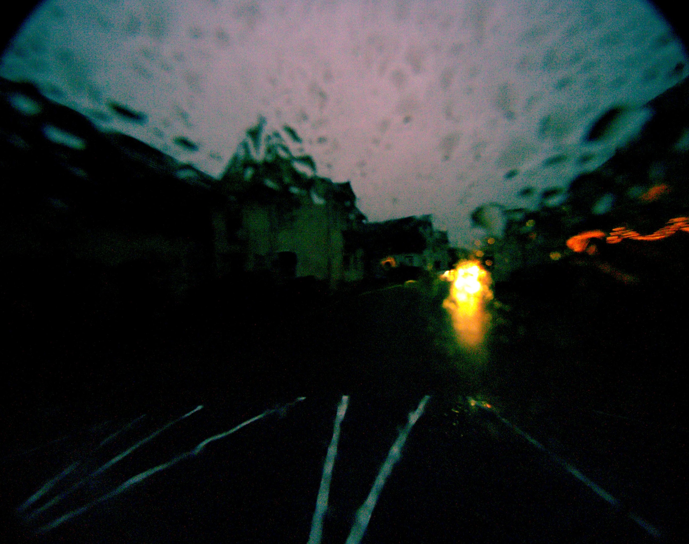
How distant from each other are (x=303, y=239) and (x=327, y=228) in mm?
1702

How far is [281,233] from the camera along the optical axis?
15271mm

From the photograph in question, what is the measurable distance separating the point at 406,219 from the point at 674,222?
123 ft

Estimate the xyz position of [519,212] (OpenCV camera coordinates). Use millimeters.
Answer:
(12950, -4648, 18049)

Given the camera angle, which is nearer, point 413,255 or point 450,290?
point 450,290

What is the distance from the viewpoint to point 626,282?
9192 mm

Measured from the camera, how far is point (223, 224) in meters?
16.4

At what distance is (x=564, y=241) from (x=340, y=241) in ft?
46.7

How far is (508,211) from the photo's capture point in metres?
18.4

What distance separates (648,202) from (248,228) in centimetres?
1879

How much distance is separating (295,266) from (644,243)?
15.6 meters

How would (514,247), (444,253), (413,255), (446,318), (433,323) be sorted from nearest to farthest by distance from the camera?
1. (433,323)
2. (446,318)
3. (514,247)
4. (413,255)
5. (444,253)

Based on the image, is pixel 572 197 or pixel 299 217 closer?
pixel 299 217

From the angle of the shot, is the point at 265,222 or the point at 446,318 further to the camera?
the point at 265,222

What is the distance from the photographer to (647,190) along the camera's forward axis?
8.83 meters

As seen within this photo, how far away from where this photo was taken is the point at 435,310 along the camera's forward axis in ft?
33.4

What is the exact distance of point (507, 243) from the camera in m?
16.6

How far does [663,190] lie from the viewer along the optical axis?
8.68m

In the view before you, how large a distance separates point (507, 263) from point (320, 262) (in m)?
12.8

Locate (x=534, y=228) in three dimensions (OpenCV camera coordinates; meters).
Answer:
(12.93, -3.19, 16.60)

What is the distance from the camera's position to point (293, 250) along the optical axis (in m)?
15.1

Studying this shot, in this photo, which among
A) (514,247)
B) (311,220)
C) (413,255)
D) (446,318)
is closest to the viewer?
(446,318)

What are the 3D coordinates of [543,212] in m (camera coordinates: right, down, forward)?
(14.04, -4.39, 17.23)
